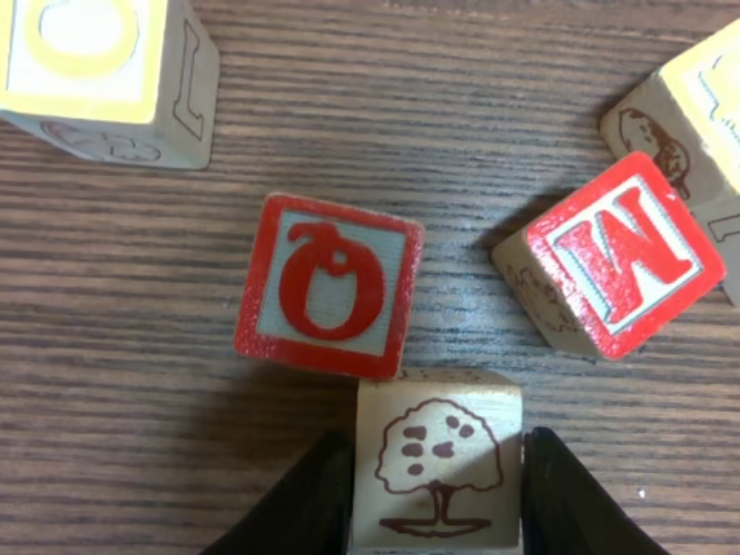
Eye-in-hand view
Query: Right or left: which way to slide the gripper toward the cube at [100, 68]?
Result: Pretty sure it's left.
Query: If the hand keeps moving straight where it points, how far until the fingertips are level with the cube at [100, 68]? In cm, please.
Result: About 2.5 cm, forward only.
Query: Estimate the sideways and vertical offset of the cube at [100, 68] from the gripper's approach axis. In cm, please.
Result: The gripper should go 5.8 cm to the left and 6.7 cm up.
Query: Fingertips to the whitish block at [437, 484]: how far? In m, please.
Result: Distance is 0.008 m.
